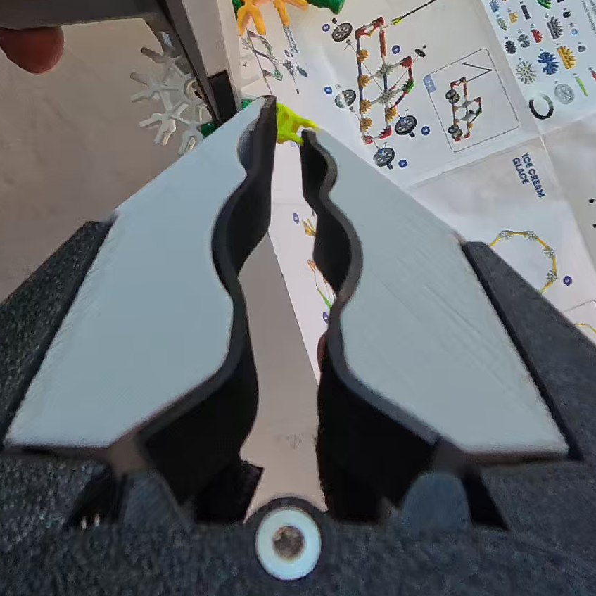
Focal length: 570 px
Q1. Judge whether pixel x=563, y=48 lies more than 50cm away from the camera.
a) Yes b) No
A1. b

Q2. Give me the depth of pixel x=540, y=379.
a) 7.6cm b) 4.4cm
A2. a

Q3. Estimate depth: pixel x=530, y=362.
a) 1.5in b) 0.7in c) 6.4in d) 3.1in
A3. d

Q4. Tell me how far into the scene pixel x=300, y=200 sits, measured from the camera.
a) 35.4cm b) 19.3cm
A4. a

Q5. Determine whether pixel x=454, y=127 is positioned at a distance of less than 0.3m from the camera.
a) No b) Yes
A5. a

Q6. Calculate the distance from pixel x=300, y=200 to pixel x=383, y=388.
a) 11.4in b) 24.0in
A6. a

